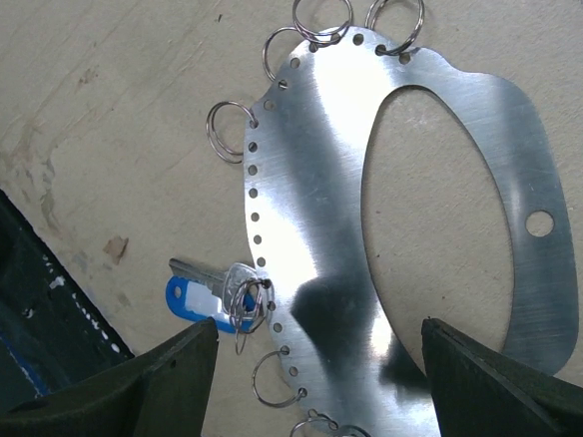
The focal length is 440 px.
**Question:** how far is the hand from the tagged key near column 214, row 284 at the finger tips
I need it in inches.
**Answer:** 2.8

